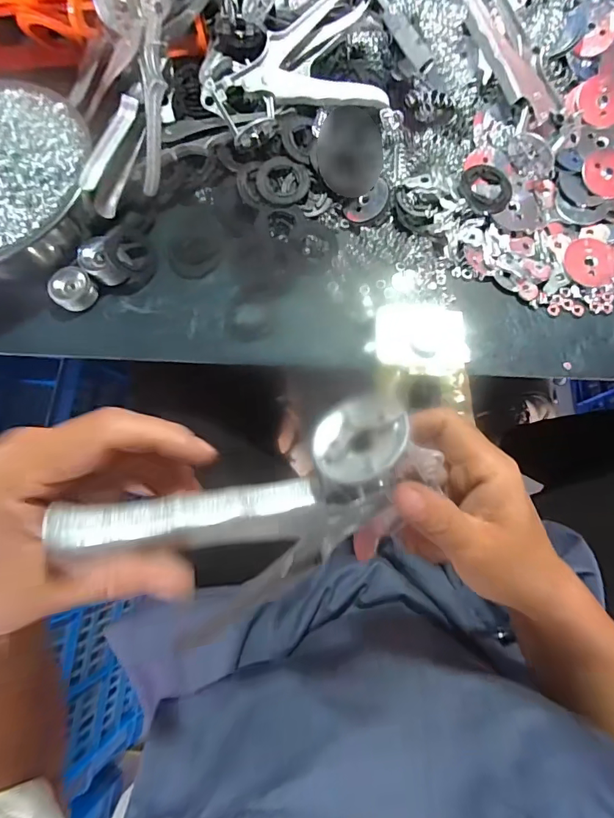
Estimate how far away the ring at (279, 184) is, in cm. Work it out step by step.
Endpoints: (255, 181), (310, 181)
True size: about 5.1 cm
Size in pixels = 310 - 255 = 55 px
Focal length: about 440 px
Distance from the camera = focal length * true size / size in pixels = 440 * 5.1 / 55 = 40.8 cm
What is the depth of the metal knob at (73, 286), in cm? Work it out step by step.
Endpoints: (55, 272), (91, 308)
True size: about 4.5 cm
Size in pixels = sqrt((91 - 55)^2 + (308 - 272)^2) = 51 px
Distance from the camera = focal length * true size / size in pixels = 440 * 4.5 / 51 = 38.8 cm
